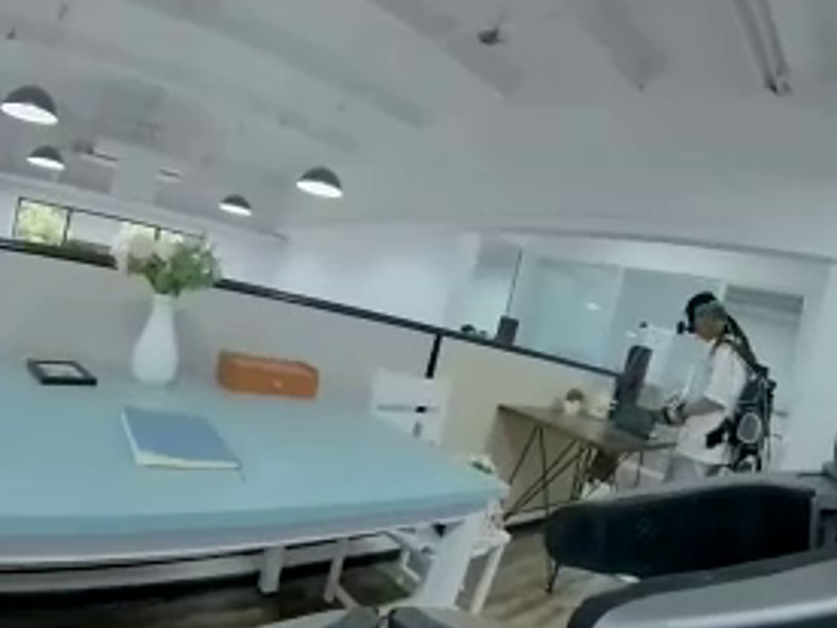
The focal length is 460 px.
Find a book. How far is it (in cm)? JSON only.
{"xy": [180, 438], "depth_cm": 66.3}
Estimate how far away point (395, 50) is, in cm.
384.1
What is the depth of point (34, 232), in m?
5.054
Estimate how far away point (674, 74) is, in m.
2.960
